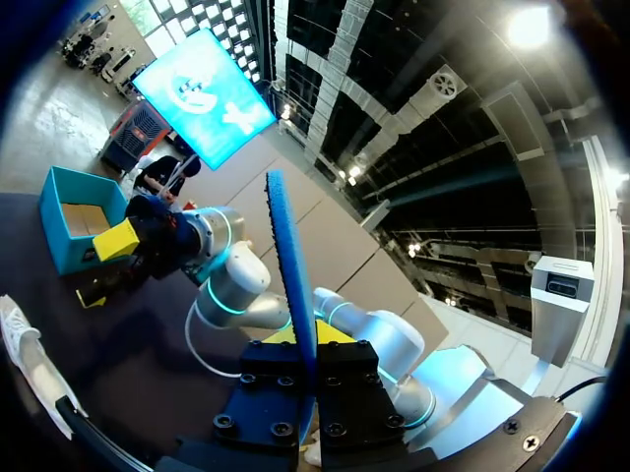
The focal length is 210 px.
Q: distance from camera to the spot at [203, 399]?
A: Depth: 0.41m.
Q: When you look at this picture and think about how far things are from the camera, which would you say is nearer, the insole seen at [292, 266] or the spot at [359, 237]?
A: I'd say the insole seen at [292, 266].
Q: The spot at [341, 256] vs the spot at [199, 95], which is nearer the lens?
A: Pretty sure it's the spot at [199, 95].
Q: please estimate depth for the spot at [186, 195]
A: The camera is 2.21m from the spot at [186, 195].
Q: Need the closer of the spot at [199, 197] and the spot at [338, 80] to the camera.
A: The spot at [199, 197] is the nearer one.
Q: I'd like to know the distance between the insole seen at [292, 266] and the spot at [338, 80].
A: Best guess: 5.84m.
